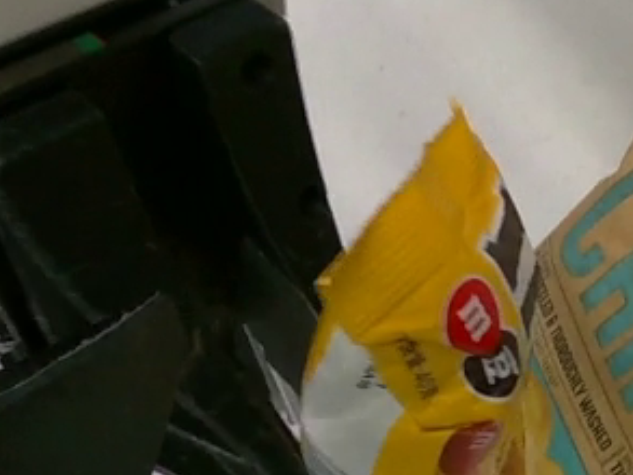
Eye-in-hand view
Question: Point to a packet.
Answer: x=413, y=385

Question: Which is the far one, the point at x=325, y=7 or the point at x=65, y=152?
Answer: point at x=325, y=7

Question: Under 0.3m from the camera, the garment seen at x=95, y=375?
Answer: Not in this picture.

Question: How far away does the point at x=29, y=9 sit from the point where this was shot (m)?
Answer: 0.168

